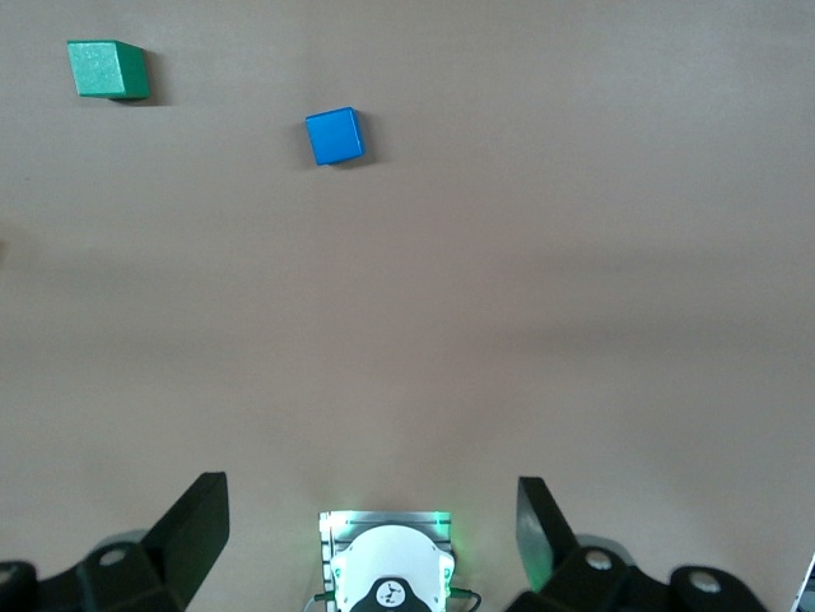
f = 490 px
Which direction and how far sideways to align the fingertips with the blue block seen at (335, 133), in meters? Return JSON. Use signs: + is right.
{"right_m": -0.064}
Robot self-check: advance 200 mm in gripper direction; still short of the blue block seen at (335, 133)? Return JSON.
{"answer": true}
